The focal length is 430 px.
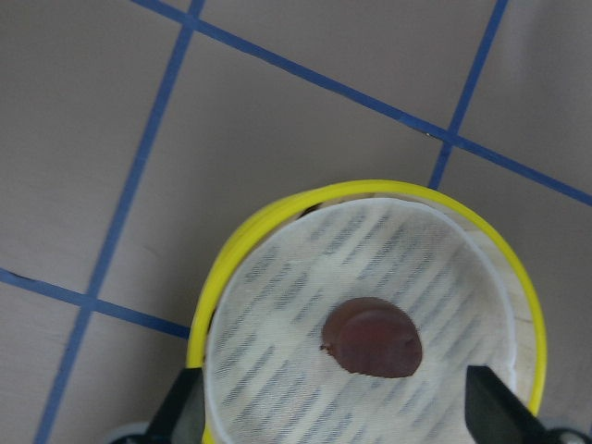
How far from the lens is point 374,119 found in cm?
37.8

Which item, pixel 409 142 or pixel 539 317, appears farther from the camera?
pixel 409 142

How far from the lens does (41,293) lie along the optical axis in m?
0.333

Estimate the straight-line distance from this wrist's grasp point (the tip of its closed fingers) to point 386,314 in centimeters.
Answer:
12.7

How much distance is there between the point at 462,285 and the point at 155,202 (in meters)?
0.243

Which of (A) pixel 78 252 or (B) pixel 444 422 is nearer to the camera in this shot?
(B) pixel 444 422

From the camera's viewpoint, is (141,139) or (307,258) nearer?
(307,258)

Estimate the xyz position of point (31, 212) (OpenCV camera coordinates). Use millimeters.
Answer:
(-208, -7, 331)

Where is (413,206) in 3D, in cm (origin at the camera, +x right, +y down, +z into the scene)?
(7.5, -1.0, 28.4)

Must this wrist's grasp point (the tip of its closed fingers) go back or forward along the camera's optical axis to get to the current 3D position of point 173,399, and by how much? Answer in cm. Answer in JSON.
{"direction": "back", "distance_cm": 3.7}

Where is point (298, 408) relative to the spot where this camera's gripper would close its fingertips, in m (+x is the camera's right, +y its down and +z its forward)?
(-0.013, 0.065, 0.121)

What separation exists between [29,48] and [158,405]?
0.300 m

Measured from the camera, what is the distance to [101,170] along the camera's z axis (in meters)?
0.339

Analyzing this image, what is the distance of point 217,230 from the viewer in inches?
14.00

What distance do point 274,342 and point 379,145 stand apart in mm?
198

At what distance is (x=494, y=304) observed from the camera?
29.9cm

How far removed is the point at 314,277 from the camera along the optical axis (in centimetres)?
28.3

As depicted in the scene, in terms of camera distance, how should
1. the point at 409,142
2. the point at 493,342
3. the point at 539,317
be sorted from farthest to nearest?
1. the point at 409,142
2. the point at 493,342
3. the point at 539,317

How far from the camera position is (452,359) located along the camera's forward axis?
0.965 ft

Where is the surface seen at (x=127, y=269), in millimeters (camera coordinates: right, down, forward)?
(-139, 39, 344)

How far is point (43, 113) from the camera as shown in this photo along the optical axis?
33.1 cm

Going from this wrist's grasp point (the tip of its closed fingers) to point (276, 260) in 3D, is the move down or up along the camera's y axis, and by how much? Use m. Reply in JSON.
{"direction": "up", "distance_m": 0.033}

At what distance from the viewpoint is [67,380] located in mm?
337

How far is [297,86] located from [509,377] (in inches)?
10.87

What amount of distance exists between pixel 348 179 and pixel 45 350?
0.281 m

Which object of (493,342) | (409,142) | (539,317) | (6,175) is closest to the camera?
(539,317)
